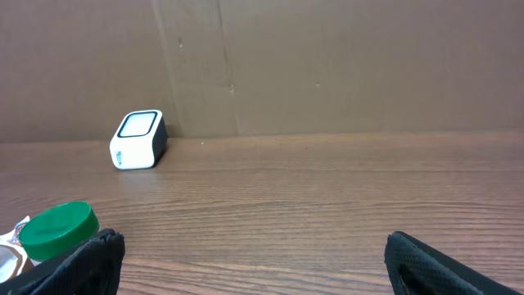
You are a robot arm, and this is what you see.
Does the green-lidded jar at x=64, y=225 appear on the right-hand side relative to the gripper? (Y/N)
N

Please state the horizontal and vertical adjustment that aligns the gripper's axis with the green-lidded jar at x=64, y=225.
left 8.0 in, down 4.6 in

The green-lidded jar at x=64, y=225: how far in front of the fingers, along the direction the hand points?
5.6 in

